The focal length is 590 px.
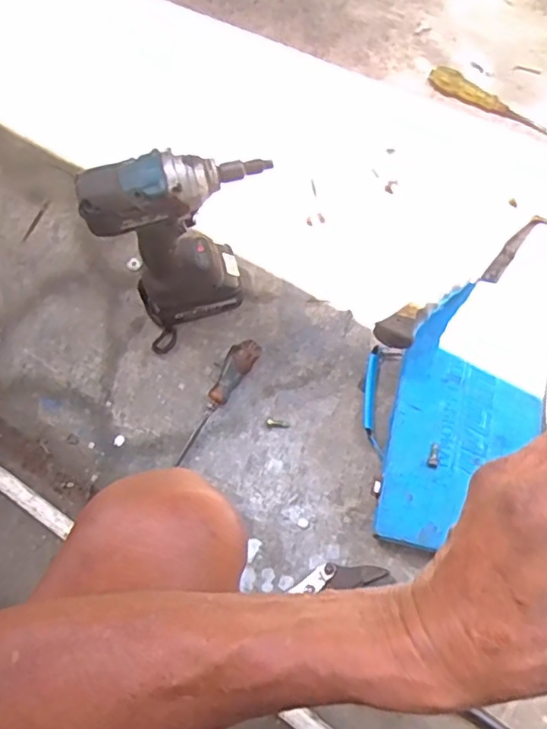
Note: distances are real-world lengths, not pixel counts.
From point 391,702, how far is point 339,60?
0.848 metres

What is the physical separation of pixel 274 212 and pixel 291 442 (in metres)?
0.295

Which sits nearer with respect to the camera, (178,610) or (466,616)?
(466,616)

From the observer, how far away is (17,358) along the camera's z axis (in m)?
0.714

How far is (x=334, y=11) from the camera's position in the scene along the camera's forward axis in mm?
886

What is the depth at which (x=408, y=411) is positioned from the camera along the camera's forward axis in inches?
24.89

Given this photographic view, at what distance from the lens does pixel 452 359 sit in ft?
2.106

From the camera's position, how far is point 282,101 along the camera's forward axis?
2.666ft

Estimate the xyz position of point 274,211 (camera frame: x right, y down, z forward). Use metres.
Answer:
(0.001, -0.197, 0.748)

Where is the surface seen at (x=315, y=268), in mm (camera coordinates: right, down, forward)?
(54, -124, 755)

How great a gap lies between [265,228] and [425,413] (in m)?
0.308

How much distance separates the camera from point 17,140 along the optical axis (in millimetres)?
811

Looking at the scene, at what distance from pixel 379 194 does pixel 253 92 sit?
248mm

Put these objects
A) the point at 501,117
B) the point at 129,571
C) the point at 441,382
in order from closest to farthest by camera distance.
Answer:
the point at 129,571 → the point at 441,382 → the point at 501,117

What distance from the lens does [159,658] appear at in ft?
0.855

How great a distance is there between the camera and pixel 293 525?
644 millimetres

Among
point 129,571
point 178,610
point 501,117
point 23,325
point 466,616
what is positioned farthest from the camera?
point 501,117

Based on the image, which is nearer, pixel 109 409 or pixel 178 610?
pixel 178 610

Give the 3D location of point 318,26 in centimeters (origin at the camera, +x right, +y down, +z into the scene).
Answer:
(6.8, -51.6, 87.7)

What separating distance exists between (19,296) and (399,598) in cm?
63.8

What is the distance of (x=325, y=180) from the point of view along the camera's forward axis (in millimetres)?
761

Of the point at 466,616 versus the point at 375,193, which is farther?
the point at 375,193

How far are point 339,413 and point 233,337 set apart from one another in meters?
0.158
